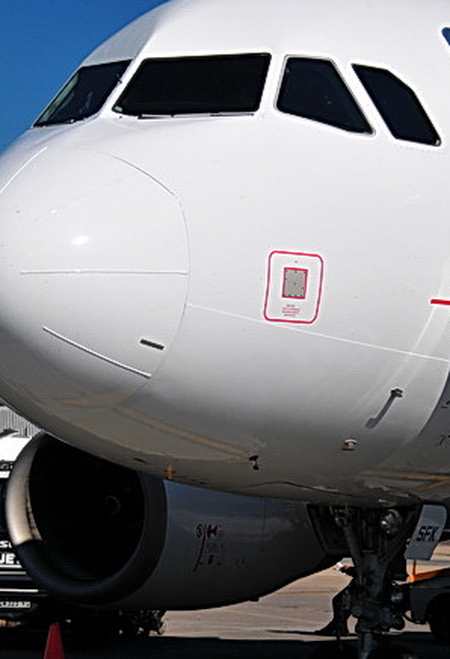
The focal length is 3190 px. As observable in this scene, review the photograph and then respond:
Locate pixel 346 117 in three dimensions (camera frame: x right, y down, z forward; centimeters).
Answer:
(68, -118, 1772)

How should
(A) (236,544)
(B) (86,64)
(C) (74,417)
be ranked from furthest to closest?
(A) (236,544), (B) (86,64), (C) (74,417)

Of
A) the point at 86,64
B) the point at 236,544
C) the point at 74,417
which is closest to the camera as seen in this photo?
the point at 74,417

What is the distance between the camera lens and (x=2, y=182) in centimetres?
1630

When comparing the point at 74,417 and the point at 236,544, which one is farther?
the point at 236,544

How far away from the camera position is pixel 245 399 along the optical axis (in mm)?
16436

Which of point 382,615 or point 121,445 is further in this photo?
point 382,615

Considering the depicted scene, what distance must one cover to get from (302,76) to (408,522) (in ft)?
12.3

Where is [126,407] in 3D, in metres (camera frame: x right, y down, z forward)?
(-0.50, 0.39, 15.97)

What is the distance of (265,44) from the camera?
18050 millimetres

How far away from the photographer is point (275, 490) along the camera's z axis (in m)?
18.6

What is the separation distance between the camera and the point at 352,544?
20649 mm

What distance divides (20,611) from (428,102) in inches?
781

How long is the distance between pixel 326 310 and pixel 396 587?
13.1 ft

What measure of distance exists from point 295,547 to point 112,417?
9.41 m

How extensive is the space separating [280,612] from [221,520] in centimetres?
2518

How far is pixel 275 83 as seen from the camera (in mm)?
17643

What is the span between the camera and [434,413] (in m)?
18.0

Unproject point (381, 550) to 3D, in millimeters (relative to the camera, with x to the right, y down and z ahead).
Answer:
(1002, 1418, 20445)

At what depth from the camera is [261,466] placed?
17.6 meters

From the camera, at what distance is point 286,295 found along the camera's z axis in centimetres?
1642

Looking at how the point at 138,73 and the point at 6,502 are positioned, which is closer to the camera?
the point at 138,73

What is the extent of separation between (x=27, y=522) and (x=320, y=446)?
827 centimetres
